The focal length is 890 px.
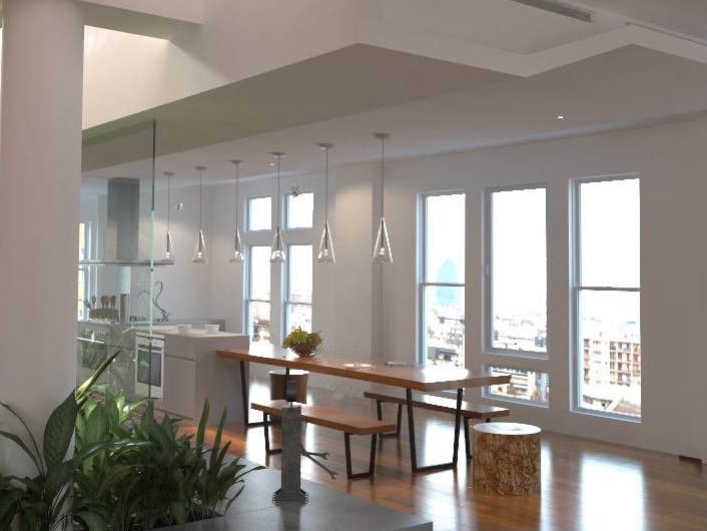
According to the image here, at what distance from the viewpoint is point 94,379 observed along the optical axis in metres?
4.69

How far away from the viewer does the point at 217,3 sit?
3.85 metres

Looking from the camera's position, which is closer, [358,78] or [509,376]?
[358,78]

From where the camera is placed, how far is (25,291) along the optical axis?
11.5ft

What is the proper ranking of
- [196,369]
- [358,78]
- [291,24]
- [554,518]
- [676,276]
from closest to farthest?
[291,24] < [358,78] < [554,518] < [676,276] < [196,369]

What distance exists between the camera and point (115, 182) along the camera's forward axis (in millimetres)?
5028

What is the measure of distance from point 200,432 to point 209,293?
9.42 m

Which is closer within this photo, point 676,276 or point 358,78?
point 358,78

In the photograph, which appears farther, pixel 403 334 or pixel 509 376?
pixel 403 334

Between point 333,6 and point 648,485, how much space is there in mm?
4498

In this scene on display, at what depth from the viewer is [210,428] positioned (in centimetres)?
828

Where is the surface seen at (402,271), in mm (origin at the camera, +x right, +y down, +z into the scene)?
(544, 59, 10008)

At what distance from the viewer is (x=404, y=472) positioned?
659 cm

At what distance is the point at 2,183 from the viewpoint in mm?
3551

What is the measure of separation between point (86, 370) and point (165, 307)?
25.1ft

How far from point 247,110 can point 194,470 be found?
1.75m

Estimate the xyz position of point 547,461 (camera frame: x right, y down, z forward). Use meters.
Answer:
(1.51, 1.52, 7.04)

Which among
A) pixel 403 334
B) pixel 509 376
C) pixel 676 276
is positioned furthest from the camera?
pixel 403 334

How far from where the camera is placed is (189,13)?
390cm

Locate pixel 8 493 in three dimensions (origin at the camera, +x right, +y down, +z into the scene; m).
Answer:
(-1.31, 0.86, 3.38)

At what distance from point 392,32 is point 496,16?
0.74 meters

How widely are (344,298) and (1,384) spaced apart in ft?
23.6

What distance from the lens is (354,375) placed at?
270 inches
